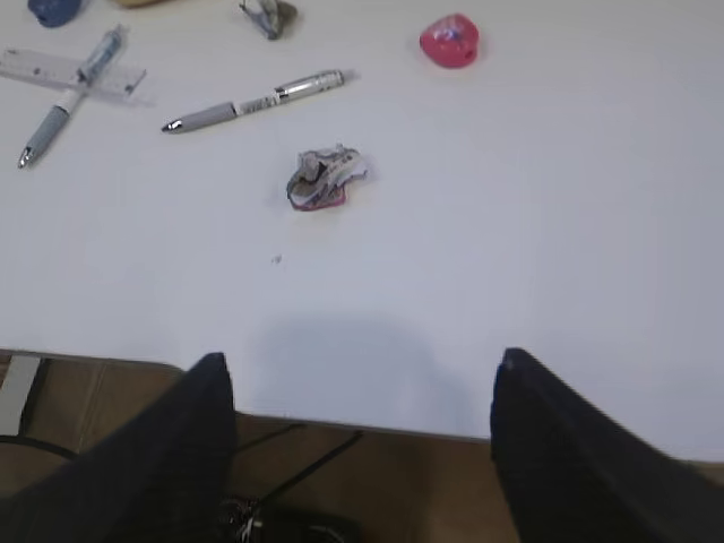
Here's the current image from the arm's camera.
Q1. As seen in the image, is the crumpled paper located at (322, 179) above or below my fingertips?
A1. Above

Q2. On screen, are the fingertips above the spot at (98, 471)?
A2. Yes

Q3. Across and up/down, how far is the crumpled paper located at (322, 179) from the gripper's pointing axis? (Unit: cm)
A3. Left 1.9 centimeters, down 3.2 centimeters

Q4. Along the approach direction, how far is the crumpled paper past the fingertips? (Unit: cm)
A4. 24.2 centimeters

